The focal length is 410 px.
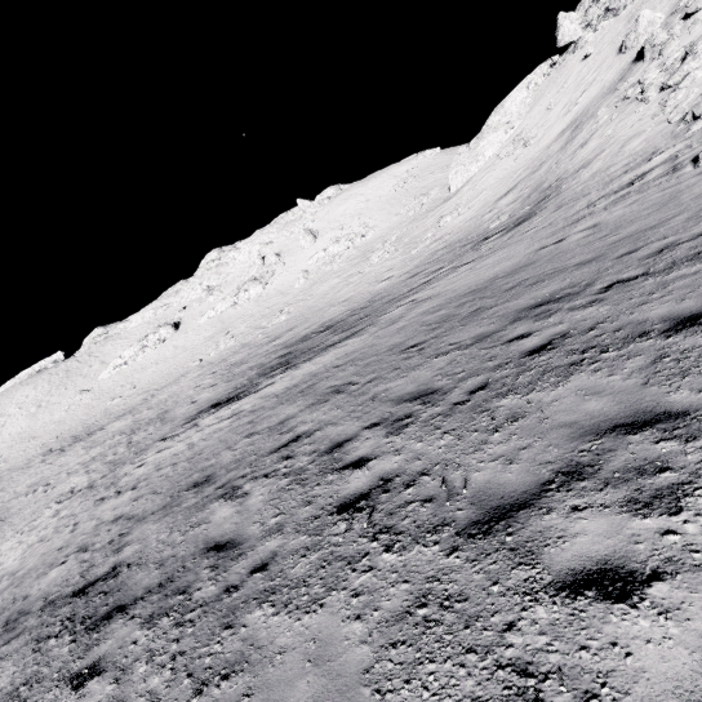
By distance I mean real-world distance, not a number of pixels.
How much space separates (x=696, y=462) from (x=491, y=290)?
422 inches

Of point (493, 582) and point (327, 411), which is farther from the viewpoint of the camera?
point (327, 411)

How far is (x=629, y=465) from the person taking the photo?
359cm

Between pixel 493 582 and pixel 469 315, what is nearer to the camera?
pixel 493 582

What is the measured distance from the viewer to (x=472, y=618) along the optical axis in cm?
300

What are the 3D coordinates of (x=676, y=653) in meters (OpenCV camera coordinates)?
(1.82, 1.69, 2.19)

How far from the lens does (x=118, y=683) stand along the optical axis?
4.53 metres

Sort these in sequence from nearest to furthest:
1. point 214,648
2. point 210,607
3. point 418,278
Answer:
1. point 214,648
2. point 210,607
3. point 418,278

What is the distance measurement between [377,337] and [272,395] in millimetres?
4669

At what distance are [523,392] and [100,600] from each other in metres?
7.42

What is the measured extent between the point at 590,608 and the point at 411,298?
1991 centimetres

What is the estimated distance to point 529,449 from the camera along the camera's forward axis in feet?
15.0

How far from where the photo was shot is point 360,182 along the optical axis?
2699 inches

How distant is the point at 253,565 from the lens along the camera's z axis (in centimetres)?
533

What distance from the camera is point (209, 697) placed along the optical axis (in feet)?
12.0

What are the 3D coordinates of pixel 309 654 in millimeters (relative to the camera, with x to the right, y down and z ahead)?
(-349, 2586, 3506)

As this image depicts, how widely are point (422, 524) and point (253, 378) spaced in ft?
72.0

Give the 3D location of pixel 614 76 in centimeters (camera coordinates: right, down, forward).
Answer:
(1992, -2065, 3030)

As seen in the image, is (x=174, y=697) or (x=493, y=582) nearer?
(x=493, y=582)

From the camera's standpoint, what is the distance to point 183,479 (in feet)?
37.4

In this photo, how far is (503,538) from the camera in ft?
11.7

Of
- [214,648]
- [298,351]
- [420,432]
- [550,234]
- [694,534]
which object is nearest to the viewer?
[694,534]

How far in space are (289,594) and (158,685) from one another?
147 cm
